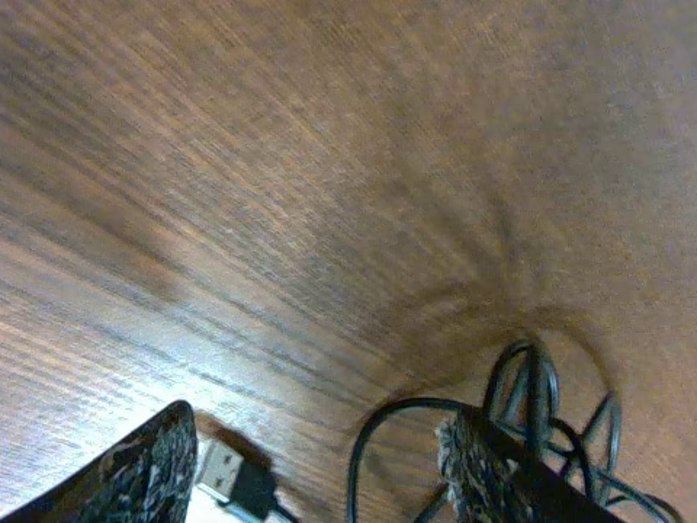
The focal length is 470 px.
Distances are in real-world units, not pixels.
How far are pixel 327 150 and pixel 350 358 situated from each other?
0.061 meters

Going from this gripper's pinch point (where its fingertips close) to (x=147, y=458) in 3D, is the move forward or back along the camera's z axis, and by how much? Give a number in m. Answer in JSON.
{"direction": "back", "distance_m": 0.027}

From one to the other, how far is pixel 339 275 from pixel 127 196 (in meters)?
0.054

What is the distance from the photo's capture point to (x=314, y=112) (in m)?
0.102

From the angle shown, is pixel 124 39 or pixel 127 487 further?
pixel 124 39

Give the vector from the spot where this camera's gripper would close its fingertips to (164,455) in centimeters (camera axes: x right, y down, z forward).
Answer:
(-2.5, -0.3, -2.1)

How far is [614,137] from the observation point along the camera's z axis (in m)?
0.142

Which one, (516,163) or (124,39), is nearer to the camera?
(124,39)

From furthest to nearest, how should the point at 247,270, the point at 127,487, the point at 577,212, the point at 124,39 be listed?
the point at 577,212
the point at 247,270
the point at 124,39
the point at 127,487

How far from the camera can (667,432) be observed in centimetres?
24.3

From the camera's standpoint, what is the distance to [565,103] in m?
0.129

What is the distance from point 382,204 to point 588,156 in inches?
2.67

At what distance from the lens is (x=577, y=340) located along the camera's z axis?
17.7 cm

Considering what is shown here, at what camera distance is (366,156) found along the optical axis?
11.2 cm

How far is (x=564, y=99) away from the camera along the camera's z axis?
12.8 centimetres

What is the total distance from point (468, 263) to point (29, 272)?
0.109 meters

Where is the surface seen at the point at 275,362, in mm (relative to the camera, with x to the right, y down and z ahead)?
(-20, 27, 126)

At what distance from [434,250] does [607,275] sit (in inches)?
3.01

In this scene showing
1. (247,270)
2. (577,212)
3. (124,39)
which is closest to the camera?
(124,39)

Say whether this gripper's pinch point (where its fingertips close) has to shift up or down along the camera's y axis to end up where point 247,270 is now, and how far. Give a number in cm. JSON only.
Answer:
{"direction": "up", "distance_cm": 3.2}

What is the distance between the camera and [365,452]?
156mm

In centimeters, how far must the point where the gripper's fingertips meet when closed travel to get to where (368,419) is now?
5.8

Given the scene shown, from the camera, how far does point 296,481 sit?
0.149 m

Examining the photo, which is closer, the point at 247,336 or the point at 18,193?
the point at 18,193

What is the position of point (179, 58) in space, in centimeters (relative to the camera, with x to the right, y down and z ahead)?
(-3.2, -3.8, 8.8)

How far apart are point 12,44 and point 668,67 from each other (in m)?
0.163

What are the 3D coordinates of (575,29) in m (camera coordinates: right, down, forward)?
(0.058, -0.059, 0.120)
